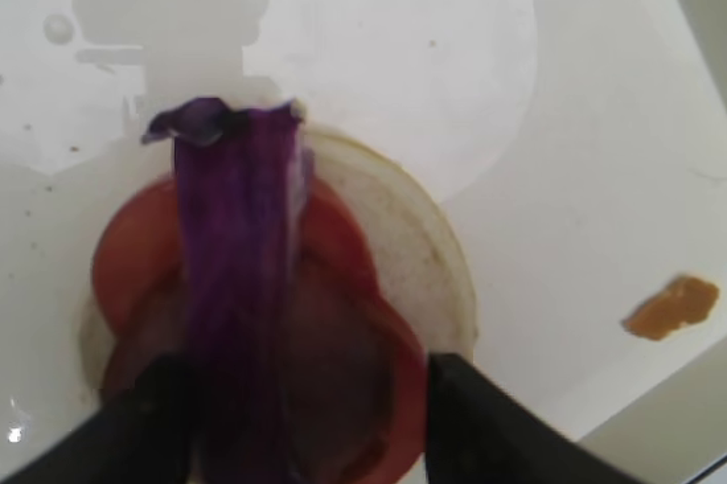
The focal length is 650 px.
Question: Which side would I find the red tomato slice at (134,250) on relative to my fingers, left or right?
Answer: left

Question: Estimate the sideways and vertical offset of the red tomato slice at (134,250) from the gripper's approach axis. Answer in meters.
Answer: left: 0.034, then up: 0.025

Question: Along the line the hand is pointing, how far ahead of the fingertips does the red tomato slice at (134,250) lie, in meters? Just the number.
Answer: 0.015

